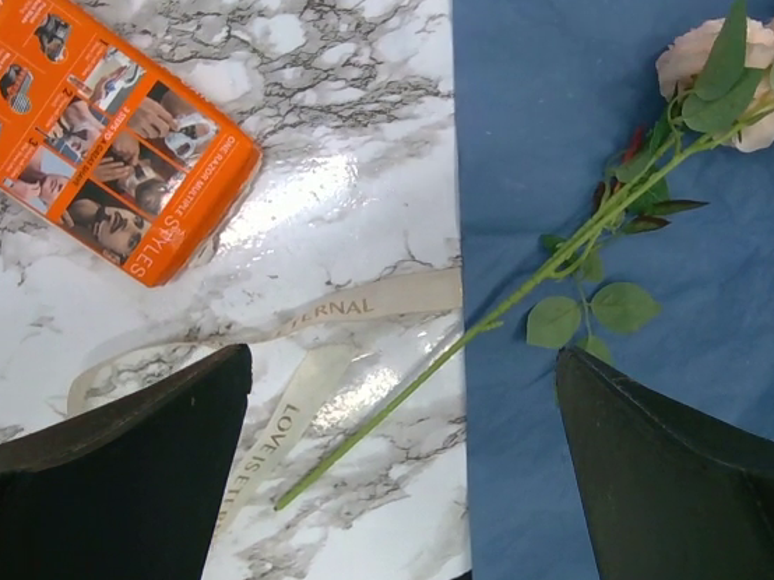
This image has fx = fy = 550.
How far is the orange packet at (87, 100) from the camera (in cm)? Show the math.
Actual size ≈ 9.9 cm
Edges: (16, 197), (128, 45)
Size in the image = √((128 - 16)² + (197 - 45)²) = 189 px
Depth = focal length × actual size / size in the image = 550 × 9.9 / 189 = 28.8 cm
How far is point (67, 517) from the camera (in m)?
0.074
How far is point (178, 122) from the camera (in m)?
0.288
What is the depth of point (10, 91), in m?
0.277
